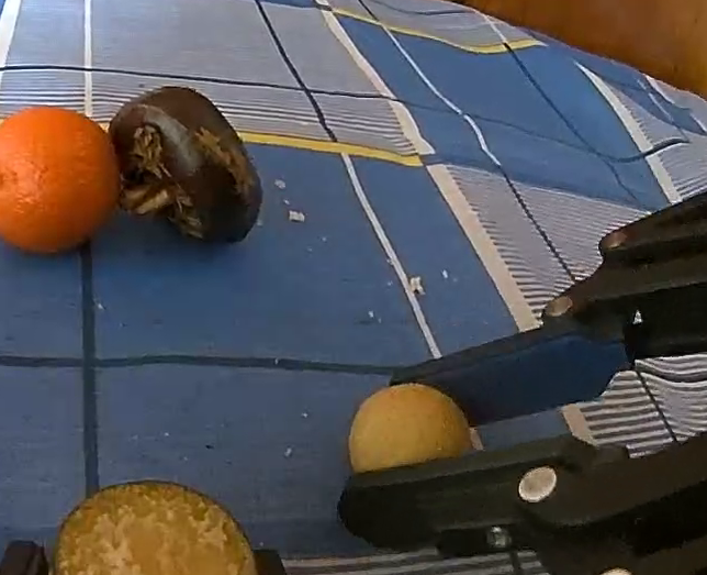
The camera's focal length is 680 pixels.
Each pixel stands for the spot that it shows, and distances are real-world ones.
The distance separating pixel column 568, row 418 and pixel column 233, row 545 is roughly 0.12 m.
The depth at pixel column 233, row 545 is 0.10 m.
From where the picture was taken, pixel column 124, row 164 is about 0.17 m away.
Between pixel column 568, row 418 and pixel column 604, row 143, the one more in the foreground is pixel column 568, row 418.
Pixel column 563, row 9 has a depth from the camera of 0.53 m.
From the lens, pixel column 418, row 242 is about 0.23 m away.
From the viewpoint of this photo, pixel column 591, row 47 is 0.57 m away.
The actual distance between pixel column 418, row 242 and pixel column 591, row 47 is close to 0.45 m.
